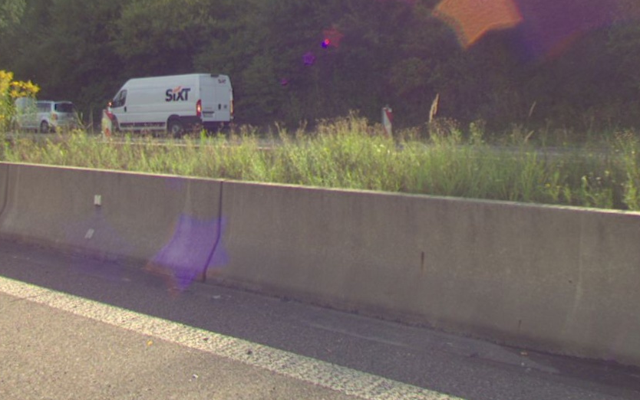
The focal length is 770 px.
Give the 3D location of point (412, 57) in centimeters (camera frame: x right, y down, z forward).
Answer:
(367, -558, 3066)

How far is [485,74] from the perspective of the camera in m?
28.8

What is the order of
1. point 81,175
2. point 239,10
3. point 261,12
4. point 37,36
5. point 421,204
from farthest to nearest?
point 37,36
point 239,10
point 261,12
point 81,175
point 421,204

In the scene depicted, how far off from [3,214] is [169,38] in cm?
2914

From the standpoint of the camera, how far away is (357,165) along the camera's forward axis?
6.46 m

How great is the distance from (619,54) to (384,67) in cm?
890

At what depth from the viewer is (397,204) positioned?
5543 mm

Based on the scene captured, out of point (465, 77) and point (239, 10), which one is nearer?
point (465, 77)

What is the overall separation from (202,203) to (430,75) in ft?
78.8

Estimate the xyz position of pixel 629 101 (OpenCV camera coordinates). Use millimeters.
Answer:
(10020, -3169, 25798)

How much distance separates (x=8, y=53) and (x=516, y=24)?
36.8m

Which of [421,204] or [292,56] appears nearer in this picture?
[421,204]

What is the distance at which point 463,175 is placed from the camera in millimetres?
5667

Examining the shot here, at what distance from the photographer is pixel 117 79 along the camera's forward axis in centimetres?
4505

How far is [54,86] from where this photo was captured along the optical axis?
41861mm

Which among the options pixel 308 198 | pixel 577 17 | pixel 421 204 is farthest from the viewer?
pixel 577 17

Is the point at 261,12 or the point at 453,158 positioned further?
the point at 261,12

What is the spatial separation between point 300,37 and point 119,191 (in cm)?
2632

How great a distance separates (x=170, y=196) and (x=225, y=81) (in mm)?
23834

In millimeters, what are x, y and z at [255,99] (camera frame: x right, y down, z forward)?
(-2930, -4448, 34492)

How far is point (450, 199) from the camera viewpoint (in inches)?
210

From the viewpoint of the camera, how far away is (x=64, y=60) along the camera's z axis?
42025 millimetres

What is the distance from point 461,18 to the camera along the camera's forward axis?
29.7m
